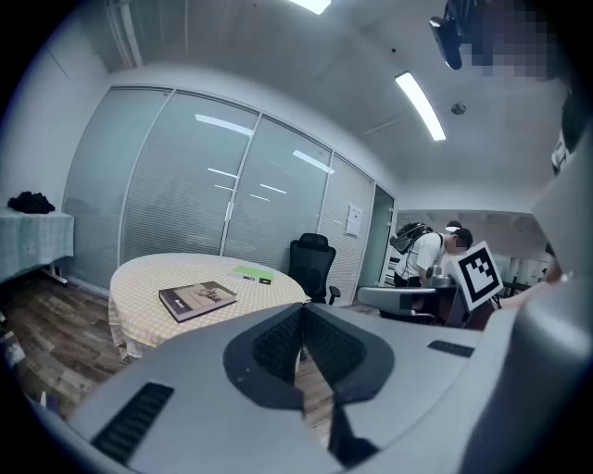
range to the surface at (217, 156) - 3.8 feet
camera depth of the surface at (335, 112) - 5.8 feet
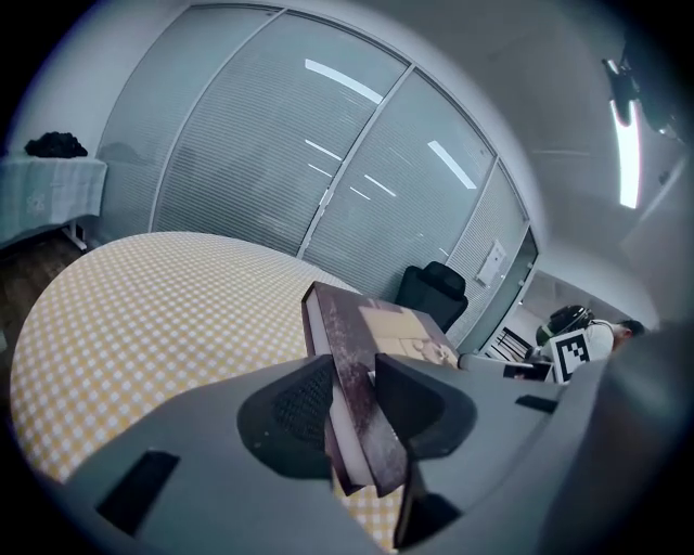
range to the surface at (365, 351) - 0.4 feet
camera depth of the surface at (246, 359) - 0.7 feet
